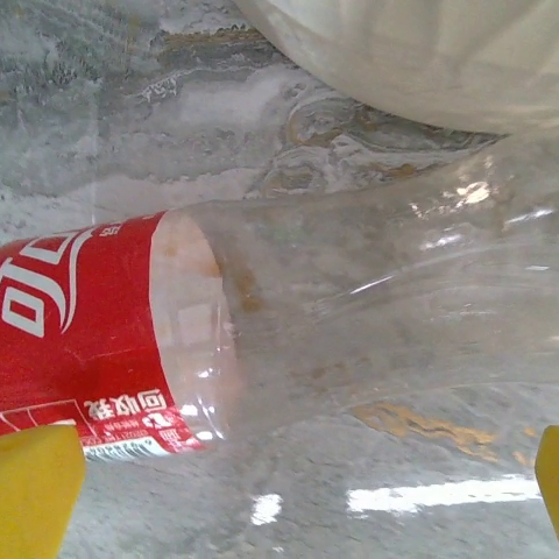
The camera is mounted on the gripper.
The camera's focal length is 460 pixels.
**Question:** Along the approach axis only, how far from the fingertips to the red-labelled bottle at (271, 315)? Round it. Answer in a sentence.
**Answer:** Along the gripper's pointing direction, the red-labelled bottle at (271, 315) lies ahead of the fingertips by 6 cm.

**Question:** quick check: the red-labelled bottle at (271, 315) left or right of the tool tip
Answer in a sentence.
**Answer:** The side of the gripper that the red-labelled bottle at (271, 315) is on is the left.

